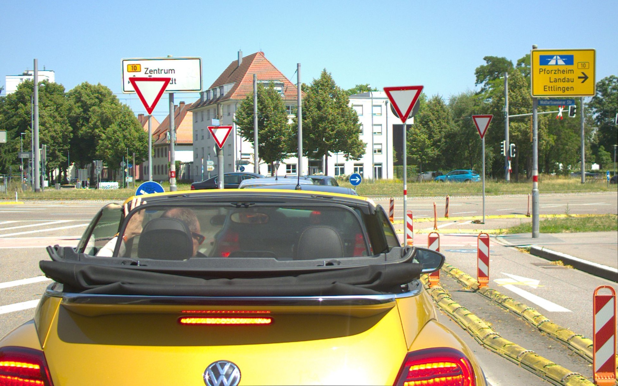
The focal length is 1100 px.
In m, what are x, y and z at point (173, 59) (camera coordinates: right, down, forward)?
(-3.08, -2.96, 25.48)

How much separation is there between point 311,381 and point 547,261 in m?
17.2

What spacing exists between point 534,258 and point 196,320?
1807cm

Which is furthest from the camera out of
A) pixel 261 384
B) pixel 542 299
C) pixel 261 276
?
pixel 542 299

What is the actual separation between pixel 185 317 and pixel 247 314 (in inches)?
8.0

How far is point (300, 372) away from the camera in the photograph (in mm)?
3357

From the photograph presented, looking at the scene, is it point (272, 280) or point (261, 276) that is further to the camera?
point (261, 276)

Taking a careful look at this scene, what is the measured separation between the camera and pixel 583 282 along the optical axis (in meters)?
16.0

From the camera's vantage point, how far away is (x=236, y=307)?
362 cm

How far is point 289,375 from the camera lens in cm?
337

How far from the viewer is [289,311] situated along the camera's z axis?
3.64m

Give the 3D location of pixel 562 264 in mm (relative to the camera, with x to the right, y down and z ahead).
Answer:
(4478, 1315, 19301)

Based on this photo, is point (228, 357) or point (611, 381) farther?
point (611, 381)

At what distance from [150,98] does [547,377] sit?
14481 millimetres

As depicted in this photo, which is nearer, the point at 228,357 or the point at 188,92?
the point at 228,357

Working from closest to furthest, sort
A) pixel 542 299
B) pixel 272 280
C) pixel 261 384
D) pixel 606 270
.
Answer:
pixel 261 384 < pixel 272 280 < pixel 542 299 < pixel 606 270

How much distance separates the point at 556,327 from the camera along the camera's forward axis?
10.5m

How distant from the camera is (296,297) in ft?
12.3

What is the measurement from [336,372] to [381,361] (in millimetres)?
148

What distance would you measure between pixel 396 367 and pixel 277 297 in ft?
1.62

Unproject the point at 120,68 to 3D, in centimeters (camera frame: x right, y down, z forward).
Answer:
(-425, -274, 2514)

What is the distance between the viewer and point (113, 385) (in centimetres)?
337

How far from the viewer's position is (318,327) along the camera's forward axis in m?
3.40
